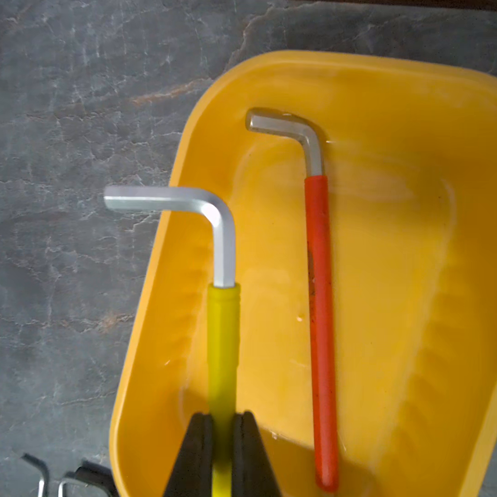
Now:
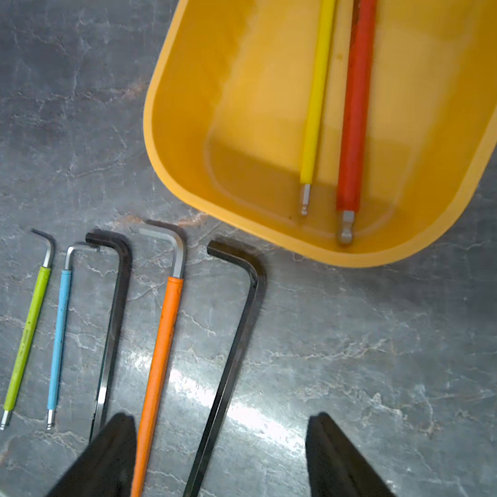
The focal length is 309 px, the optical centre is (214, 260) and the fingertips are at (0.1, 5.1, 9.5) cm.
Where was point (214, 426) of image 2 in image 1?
out of view
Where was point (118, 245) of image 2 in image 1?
[107, 482]
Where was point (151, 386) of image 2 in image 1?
out of view
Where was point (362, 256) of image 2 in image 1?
out of view
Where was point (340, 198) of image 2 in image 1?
[318, 475]
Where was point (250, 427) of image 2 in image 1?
out of view
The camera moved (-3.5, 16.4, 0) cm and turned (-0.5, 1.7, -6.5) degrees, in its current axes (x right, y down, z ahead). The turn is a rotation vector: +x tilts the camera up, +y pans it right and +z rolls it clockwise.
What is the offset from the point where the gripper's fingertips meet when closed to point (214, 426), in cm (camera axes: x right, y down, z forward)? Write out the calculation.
In image 1: out of view, so can't triangulate
Depth ≈ 21.8 cm
Right of the camera ≈ 0.0 cm
Down from the camera ≈ 10.9 cm
Offset = (right, down, depth) - fingertips = (0.0, 10.9, 21.8) - (0.1, 5.1, 9.5) = (-0.1, 5.8, 12.3) cm
Between the fingers? no
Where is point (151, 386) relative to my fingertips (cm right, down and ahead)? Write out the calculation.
In image 1: out of view, so can't triangulate
Depth ≈ 22.6 cm
Right of the camera ≈ -4.6 cm
Down from the camera ≈ 8.6 cm
Offset = (right, down, depth) - fingertips = (-4.6, 8.6, 22.6) - (0.1, 5.1, 9.5) = (-4.7, 3.5, 13.1) cm
Between the fingers? no
